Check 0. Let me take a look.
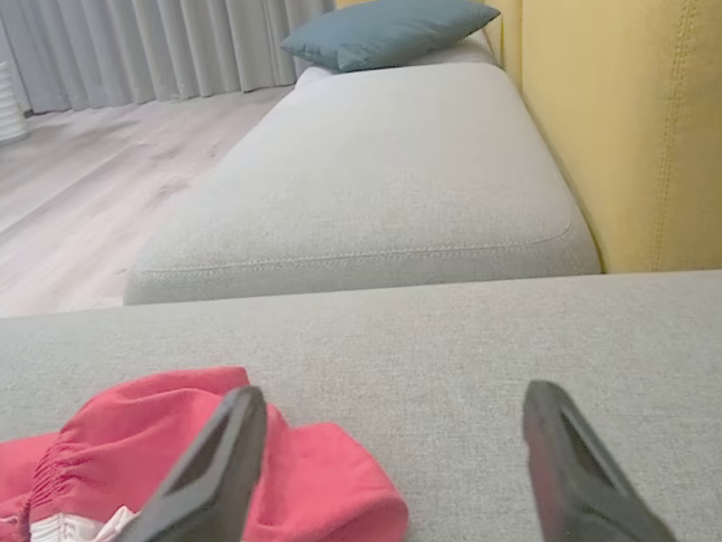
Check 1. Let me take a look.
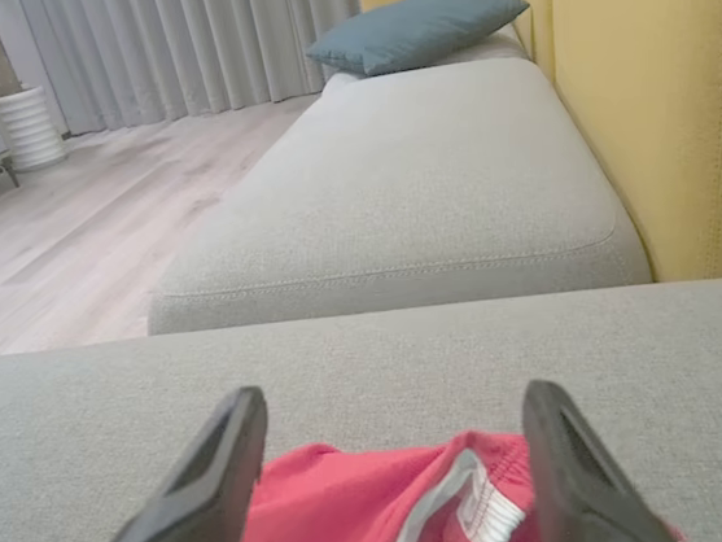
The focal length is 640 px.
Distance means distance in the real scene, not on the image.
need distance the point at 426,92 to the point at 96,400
roughly 3.4 feet
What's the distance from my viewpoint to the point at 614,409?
roughly 1.1 feet
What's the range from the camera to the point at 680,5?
roughly 1.8 feet
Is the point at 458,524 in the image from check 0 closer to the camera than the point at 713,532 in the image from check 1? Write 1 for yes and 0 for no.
0
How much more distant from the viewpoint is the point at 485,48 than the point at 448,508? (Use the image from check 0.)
roughly 5.4 feet
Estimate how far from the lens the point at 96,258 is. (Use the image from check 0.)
roughly 5.7 feet
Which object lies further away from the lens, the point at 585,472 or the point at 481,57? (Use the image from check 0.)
the point at 481,57
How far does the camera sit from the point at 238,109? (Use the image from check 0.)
roughly 11.3 feet
